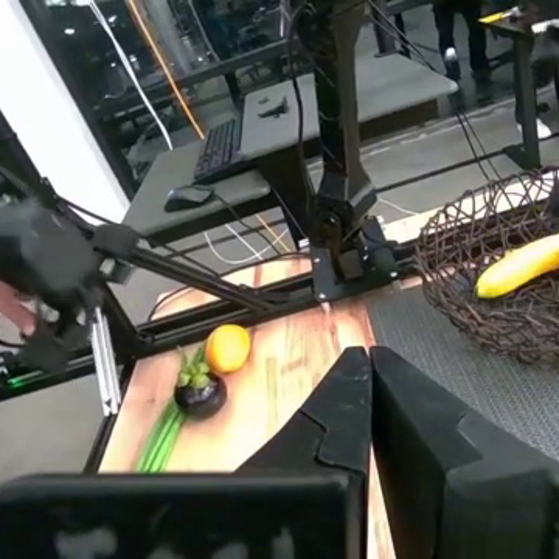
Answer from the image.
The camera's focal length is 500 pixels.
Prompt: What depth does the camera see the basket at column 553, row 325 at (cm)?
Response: 43.9 cm

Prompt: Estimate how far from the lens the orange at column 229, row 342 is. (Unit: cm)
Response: 67.2 cm

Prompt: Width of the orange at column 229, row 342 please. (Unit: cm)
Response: 5.8 cm

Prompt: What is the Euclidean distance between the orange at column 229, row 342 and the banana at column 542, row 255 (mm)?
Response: 414 mm

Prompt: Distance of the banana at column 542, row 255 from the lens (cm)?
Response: 61.2 cm

